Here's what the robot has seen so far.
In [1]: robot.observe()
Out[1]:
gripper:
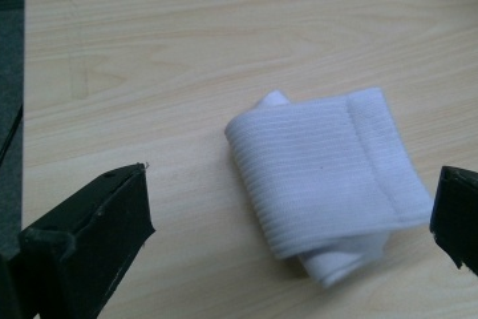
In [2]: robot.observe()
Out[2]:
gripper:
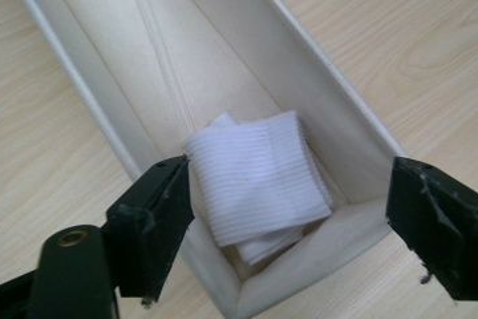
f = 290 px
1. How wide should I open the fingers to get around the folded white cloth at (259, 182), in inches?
2.9
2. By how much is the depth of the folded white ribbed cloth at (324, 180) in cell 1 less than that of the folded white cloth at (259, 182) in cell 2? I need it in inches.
1.9
